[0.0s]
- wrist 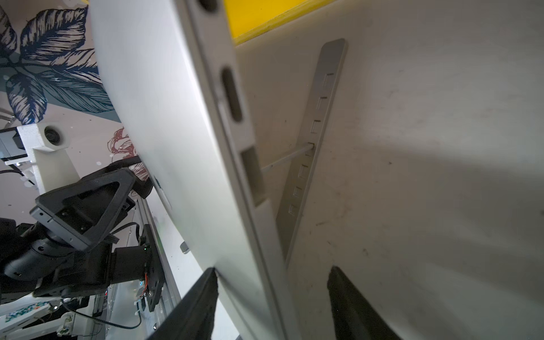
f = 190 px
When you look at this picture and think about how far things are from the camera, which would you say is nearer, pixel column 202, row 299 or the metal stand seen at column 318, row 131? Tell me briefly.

Pixel column 202, row 299 is nearer the lens.

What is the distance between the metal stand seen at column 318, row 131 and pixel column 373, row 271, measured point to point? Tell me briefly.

Roughly 93 mm in a straight line.

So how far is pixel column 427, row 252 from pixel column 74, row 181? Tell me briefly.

Just about 351 mm.

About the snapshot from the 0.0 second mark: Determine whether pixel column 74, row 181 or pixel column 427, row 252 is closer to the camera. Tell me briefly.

I'd say pixel column 427, row 252.

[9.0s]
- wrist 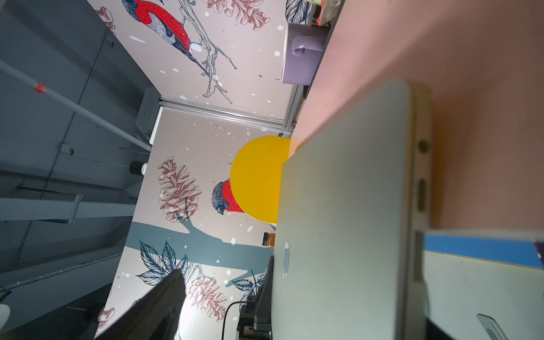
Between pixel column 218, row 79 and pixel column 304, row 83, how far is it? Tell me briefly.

Roughly 406 mm.

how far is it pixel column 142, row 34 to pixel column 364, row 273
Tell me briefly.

They're about 692 mm apart.

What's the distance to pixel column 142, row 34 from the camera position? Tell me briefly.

Around 511 mm.

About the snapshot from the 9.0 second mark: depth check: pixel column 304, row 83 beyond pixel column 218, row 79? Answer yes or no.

No.

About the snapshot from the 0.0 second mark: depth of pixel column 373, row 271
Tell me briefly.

Maybe 109 mm.

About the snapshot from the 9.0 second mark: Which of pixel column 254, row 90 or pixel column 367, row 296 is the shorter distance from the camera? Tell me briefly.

It looks like pixel column 367, row 296 is nearer.

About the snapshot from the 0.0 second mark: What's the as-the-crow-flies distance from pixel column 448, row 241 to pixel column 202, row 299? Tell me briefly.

Best guess: 112 mm.

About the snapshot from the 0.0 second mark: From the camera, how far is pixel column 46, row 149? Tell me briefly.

The depth is 223 mm.

